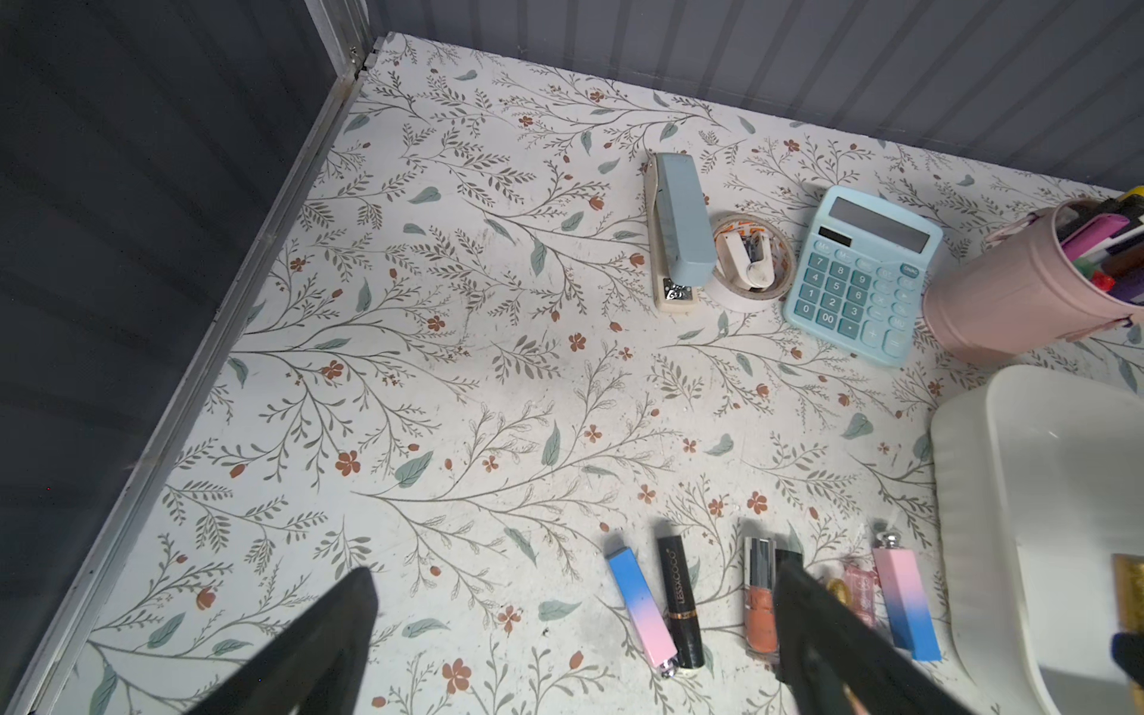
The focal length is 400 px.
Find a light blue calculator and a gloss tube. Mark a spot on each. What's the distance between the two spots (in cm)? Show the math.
Light blue calculator: pixel (872, 244), depth ≈ 39.8 cm
Gloss tube: pixel (645, 616), depth ≈ 27.6 cm
Offset in the image plane ≈ 36.8 cm
Depth offset = 39.8 − 27.6 = 12.2 cm
Distance = √(offset in the image plane² + depth offset²) = √(36.8² + 12.2²) = 38.8 cm
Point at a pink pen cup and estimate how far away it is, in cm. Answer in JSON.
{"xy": [1015, 301], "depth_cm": 33.3}
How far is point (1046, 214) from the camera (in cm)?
32.2
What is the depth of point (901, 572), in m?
0.302
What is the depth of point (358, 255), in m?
0.374
